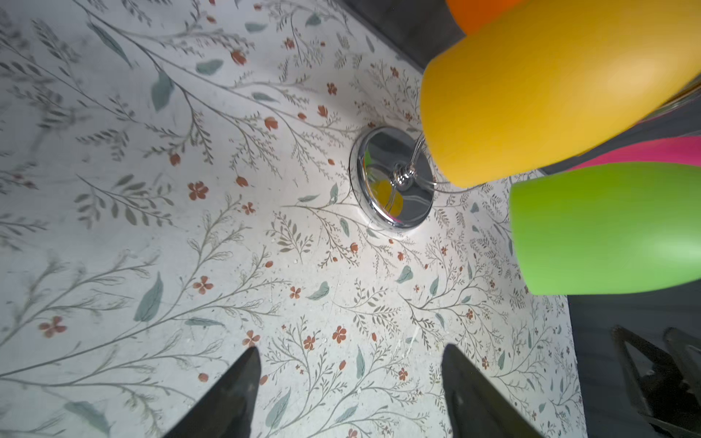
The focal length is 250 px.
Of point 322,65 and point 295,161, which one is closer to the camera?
point 295,161

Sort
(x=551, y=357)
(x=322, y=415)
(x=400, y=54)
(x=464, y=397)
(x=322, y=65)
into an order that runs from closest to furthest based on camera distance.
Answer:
(x=464, y=397) → (x=322, y=415) → (x=322, y=65) → (x=400, y=54) → (x=551, y=357)

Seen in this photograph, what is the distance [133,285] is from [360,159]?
0.821 ft

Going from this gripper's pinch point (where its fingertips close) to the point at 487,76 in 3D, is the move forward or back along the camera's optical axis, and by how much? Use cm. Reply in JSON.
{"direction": "forward", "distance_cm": 2.6}

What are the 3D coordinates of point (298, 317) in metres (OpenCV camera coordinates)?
(-0.053, 0.094, 0.252)

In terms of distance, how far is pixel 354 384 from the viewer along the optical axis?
0.270m

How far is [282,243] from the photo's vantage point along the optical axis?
0.258 meters

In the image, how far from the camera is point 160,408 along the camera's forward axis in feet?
0.602

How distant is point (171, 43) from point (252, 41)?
0.275 feet

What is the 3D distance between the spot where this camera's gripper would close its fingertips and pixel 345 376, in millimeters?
204

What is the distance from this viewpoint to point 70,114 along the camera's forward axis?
18.8 cm

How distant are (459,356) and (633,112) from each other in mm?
124

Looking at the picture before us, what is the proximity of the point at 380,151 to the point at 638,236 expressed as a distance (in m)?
0.247

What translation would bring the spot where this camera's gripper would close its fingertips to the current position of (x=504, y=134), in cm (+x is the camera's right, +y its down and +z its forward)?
(7.8, -9.1, 3.0)

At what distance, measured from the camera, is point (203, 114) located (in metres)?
0.240

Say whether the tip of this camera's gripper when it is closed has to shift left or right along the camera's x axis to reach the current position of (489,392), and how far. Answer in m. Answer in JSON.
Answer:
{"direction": "right", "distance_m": 0.040}

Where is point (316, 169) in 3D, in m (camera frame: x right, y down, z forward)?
(-0.041, -0.056, 0.297)

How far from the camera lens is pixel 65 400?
0.160 m

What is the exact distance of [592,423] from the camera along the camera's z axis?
1.895 ft

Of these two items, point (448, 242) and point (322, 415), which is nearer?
point (322, 415)

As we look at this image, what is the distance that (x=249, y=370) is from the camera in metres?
0.083

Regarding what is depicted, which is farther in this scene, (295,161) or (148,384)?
(295,161)

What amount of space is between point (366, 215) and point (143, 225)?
227mm

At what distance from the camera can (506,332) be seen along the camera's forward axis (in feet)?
1.467

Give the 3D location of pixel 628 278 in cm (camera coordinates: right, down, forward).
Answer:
(16.5, 3.3, 14.6)

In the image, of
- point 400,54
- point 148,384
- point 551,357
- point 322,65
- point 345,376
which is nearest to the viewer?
point 148,384

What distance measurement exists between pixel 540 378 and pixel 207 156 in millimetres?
657
